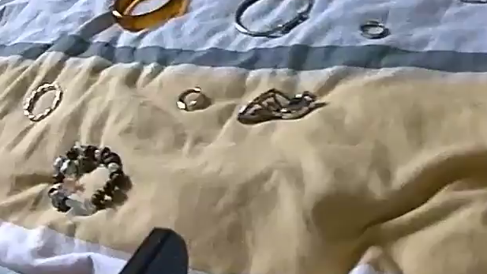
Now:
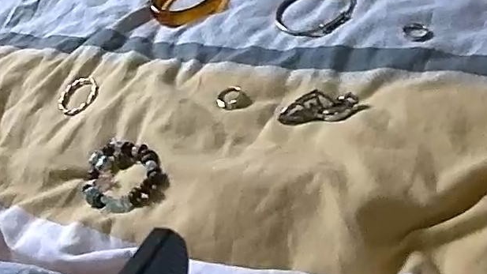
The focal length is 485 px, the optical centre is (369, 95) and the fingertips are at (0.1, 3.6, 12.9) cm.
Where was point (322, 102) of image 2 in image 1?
[279, 100]
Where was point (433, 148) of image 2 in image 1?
[389, 143]
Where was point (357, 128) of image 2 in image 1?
[314, 125]
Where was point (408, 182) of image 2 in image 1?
[364, 177]
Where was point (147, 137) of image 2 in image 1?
[110, 140]
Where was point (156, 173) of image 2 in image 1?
[118, 175]
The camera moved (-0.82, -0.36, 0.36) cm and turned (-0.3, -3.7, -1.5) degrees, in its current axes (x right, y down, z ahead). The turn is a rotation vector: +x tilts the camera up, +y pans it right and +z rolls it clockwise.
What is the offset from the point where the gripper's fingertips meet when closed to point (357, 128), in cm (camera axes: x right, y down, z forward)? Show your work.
Same point in image 1: (314, 125)
Lens distortion: too large to triangulate
Depth: about 29.9 cm
Right of the camera = (x - centre x) * depth / focal length = (357 - 369) * 29.9 / 485 = -0.7 cm
Down from the camera = (y - centre y) * depth / focal length = (128 - 95) * 29.9 / 485 = 2.0 cm
From the fingertips = (right, down, depth) - fingertips = (-0.7, 2.0, 29.9) - (0.1, 3.6, 12.9) = (-0.8, -1.6, 17.0) cm
Would the fingertips close on that exact spot? no
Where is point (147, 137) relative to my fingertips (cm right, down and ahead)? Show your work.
Same point in image 1: (110, 140)
Lens distortion: too large to triangulate
Depth: about 30.9 cm
Right of the camera: about -15.3 cm
Down from the camera: about 2.9 cm
From the fingertips = (right, down, depth) - fingertips = (-15.3, 2.9, 30.9) - (0.1, 3.6, 12.9) = (-15.4, -0.7, 18.0) cm
Would the fingertips close on that exact spot? no
